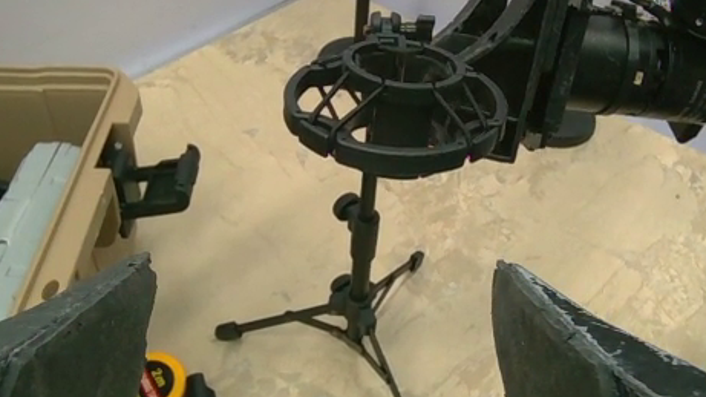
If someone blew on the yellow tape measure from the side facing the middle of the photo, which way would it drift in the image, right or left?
Left
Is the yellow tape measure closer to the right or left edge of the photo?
Left
